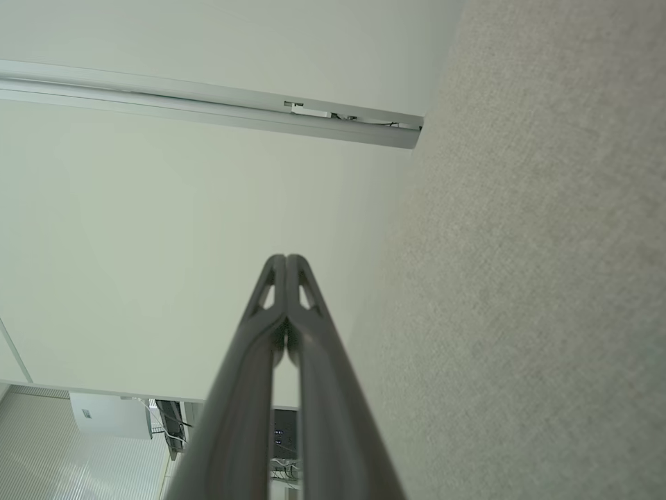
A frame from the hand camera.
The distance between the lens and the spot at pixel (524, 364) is 18.7 centimetres.
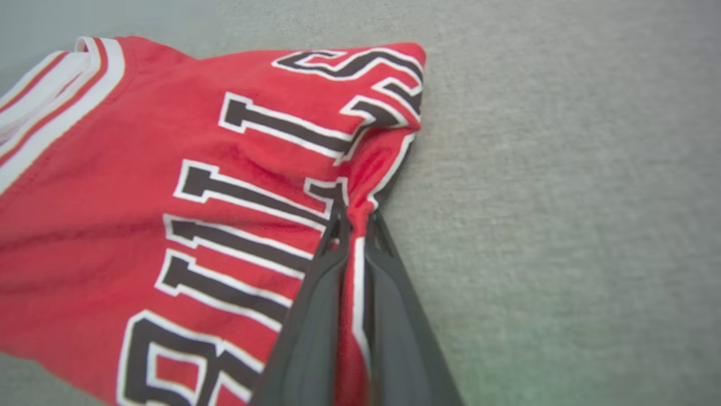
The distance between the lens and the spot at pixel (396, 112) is 9.0 centimetres.
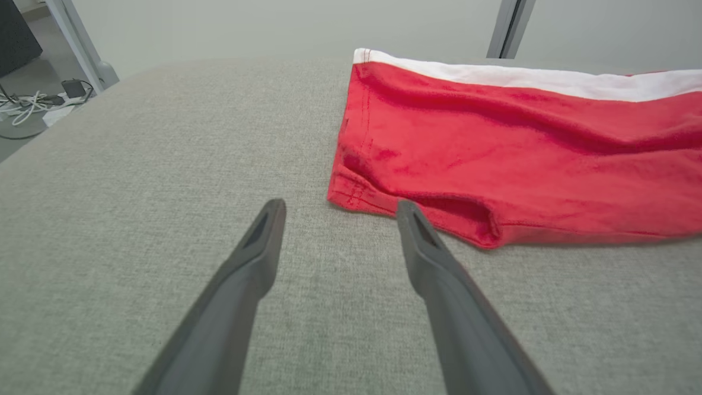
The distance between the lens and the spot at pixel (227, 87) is 30.8 centimetres.
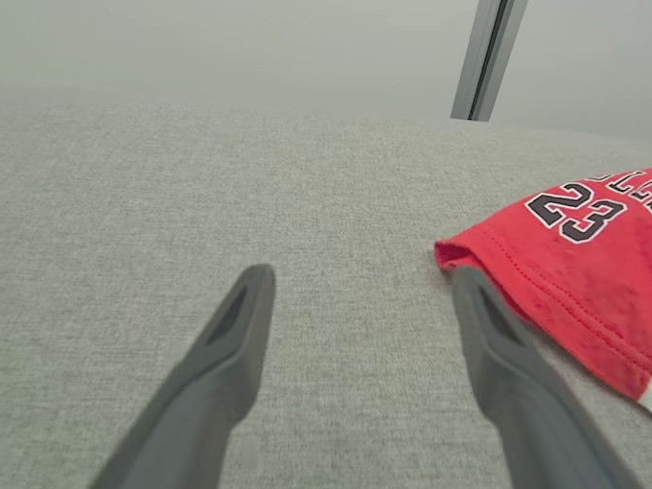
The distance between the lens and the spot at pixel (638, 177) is 21.7 centimetres.
